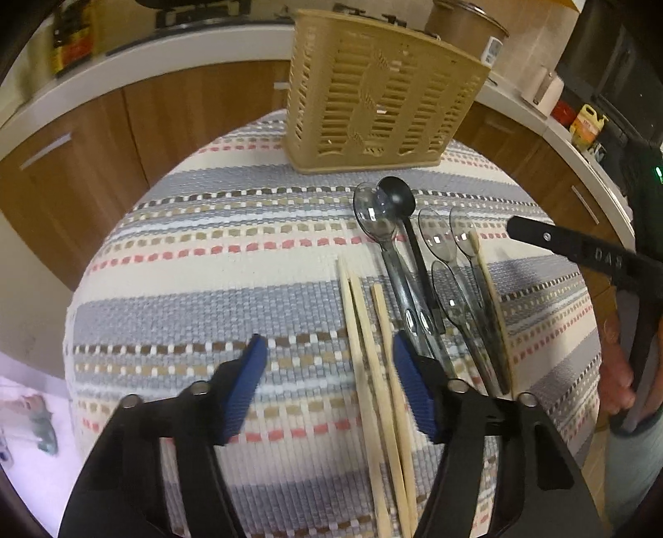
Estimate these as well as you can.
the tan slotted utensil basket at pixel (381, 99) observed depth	17.0 centimetres.
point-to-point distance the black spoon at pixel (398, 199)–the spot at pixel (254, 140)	16.5 centimetres.
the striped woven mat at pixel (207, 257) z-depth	16.7 centimetres.
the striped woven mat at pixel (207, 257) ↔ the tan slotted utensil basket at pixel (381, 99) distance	18.3 centimetres.
